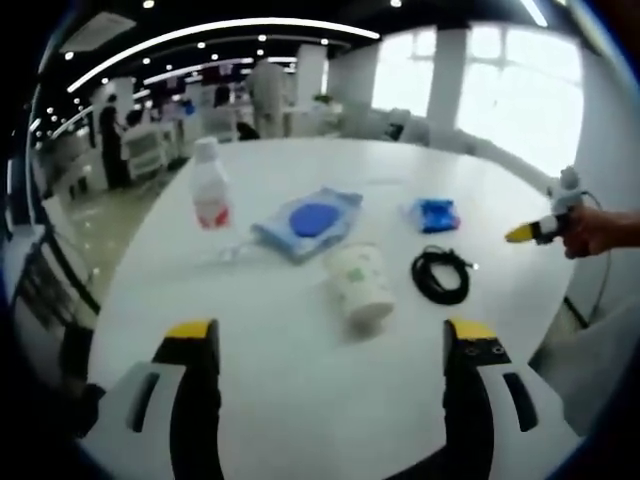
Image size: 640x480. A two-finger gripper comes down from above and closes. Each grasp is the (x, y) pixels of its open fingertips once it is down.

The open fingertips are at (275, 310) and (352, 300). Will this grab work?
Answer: No

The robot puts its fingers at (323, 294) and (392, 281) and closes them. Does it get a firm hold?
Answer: Yes

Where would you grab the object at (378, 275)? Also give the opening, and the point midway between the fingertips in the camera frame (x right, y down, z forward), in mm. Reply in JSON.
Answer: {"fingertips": [[325, 291], [390, 281]], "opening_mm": 82, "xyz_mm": [36, 59, 240]}

